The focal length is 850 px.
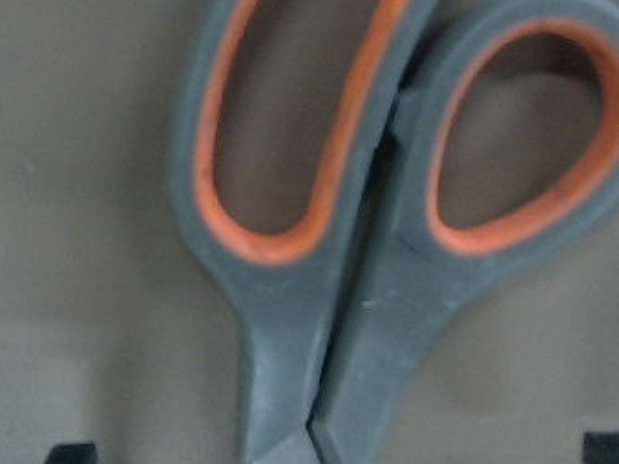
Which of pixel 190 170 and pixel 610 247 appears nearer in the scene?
pixel 190 170

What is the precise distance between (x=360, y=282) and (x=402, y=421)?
0.03 meters

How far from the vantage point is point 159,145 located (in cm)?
14.3

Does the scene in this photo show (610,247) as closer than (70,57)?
No

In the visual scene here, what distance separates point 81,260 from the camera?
0.15 m

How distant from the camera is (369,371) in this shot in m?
0.15

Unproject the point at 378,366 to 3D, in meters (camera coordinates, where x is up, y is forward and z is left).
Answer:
(-0.023, 0.148, -0.012)

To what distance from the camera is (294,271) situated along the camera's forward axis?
5.54 inches

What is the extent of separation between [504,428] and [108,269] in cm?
7.9

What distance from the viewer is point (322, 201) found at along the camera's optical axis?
0.14 metres

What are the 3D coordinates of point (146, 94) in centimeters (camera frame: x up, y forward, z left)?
(2.3, 14.1, 2.7)

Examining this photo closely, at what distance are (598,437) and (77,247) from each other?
0.09 m

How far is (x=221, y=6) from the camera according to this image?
5.28 inches

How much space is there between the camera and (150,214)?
0.479 ft

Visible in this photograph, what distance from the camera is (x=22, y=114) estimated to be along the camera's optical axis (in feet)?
0.46

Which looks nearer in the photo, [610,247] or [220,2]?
[220,2]

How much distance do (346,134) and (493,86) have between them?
3.0 cm

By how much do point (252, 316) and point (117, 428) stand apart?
0.113 feet

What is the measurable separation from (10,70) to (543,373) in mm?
110

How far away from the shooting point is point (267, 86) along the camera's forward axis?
0.14 m

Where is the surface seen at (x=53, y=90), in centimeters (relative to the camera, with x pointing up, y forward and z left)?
(2.4, 13.8, 4.3)
